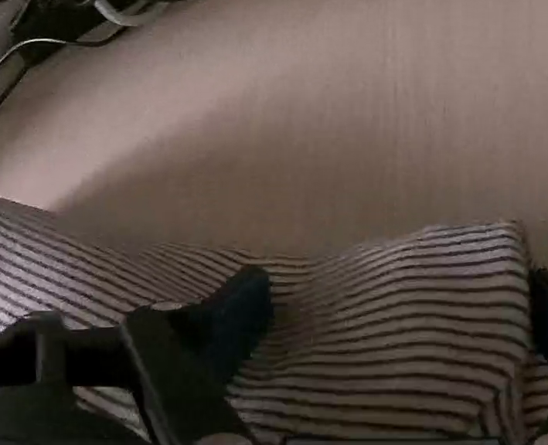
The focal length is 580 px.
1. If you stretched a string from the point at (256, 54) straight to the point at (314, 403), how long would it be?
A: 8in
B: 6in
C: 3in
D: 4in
A
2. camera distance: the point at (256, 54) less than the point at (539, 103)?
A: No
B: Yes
A
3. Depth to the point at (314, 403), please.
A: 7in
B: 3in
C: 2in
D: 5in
D
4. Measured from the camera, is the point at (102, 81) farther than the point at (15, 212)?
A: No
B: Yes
B
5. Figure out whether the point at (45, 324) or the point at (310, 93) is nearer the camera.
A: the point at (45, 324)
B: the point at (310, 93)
A
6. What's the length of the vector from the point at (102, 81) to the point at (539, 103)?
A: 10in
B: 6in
A
